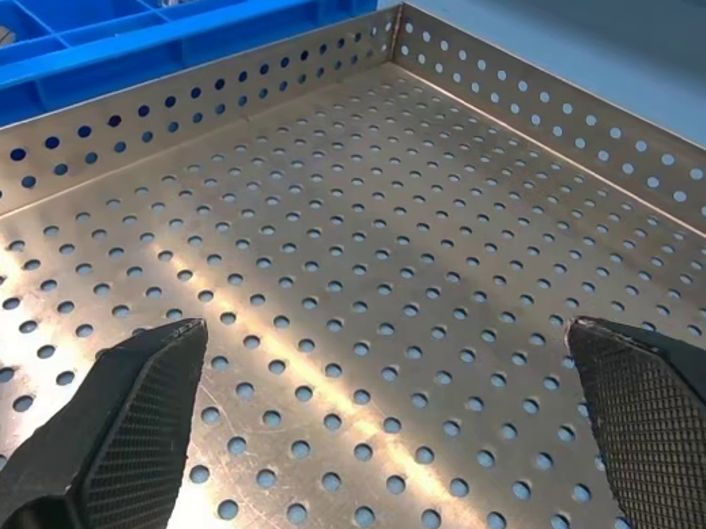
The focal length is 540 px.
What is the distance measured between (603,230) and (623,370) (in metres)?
0.275

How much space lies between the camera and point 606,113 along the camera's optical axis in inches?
13.63

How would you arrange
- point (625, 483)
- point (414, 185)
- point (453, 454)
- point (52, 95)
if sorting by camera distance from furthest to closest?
point (414, 185), point (52, 95), point (453, 454), point (625, 483)

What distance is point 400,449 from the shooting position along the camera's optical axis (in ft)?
0.699

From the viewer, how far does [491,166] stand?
36.1 centimetres

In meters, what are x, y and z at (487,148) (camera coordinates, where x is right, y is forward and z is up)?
(0.092, 0.375, 0.079)

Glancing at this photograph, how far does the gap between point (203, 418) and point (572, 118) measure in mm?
301

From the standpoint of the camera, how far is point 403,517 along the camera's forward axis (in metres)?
0.195

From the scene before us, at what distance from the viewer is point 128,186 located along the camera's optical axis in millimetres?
290

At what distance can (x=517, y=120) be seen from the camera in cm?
39.2

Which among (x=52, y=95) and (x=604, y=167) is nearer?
(x=52, y=95)

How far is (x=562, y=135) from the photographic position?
374 mm

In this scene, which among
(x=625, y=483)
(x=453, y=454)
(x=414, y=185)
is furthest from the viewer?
(x=414, y=185)

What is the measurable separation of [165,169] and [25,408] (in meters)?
0.154

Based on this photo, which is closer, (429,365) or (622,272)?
(429,365)

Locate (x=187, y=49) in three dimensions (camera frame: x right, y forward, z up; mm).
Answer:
(-99, 315, 128)

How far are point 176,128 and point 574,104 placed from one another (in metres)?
0.255

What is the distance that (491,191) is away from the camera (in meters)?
0.341

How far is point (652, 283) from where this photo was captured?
0.306 metres

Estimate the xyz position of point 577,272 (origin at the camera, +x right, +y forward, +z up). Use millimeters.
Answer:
(124, 303, -5)

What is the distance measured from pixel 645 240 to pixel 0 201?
0.361m

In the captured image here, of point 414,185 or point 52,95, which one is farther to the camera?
point 414,185

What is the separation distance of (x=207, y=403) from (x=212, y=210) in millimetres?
115
